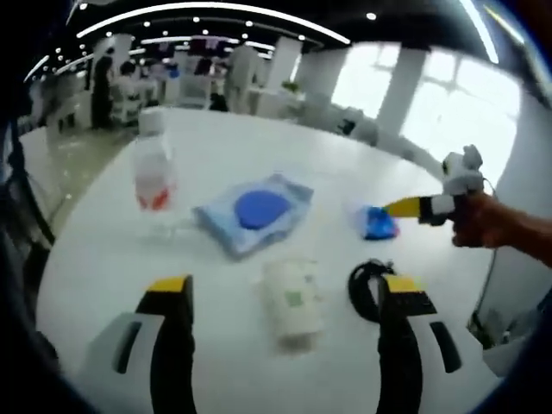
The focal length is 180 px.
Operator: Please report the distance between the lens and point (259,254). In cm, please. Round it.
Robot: ~26 centimeters
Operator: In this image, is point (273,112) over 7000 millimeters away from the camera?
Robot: No
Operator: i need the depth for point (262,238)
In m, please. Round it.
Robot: ~0.27 meters
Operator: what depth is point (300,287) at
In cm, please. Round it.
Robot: ~17 centimeters
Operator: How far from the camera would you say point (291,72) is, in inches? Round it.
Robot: ~173 inches
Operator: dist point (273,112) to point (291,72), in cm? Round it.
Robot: ~286 centimeters
